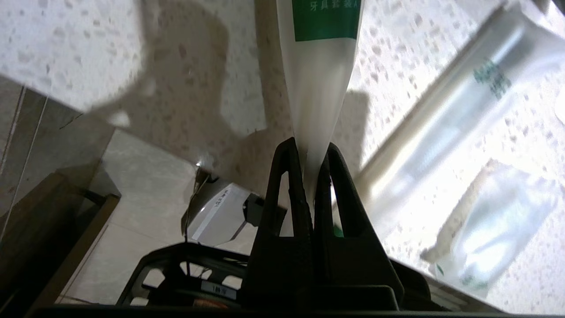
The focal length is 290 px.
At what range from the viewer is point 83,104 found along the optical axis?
128 millimetres

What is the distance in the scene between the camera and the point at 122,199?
1.19 meters

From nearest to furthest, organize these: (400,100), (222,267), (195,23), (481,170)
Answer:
(195,23) < (400,100) < (481,170) < (222,267)

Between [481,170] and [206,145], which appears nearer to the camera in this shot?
[206,145]

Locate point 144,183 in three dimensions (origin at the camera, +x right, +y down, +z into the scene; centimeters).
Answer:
(-55.8, 8.8, 115.8)

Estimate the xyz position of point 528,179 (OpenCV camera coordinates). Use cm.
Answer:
(15.1, 1.0, 17.4)

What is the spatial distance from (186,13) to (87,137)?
79.4cm

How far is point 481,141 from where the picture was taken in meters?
0.16

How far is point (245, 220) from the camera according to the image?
0.97m

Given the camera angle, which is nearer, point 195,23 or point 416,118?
point 195,23

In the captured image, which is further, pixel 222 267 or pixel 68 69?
pixel 222 267

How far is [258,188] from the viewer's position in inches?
6.28

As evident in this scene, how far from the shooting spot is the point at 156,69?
0.12m

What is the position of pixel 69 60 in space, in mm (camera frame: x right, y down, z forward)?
(-88, -42, 118)

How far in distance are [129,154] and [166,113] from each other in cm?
108.4

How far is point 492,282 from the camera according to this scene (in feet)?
0.64

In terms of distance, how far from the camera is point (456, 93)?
5.46 inches

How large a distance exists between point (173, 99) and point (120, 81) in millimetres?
23

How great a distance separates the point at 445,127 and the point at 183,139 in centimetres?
13.4

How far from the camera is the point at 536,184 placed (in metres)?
0.18

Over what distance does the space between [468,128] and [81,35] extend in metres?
0.18

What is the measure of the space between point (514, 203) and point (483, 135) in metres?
0.06

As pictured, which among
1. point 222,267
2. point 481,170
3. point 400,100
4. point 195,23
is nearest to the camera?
point 195,23
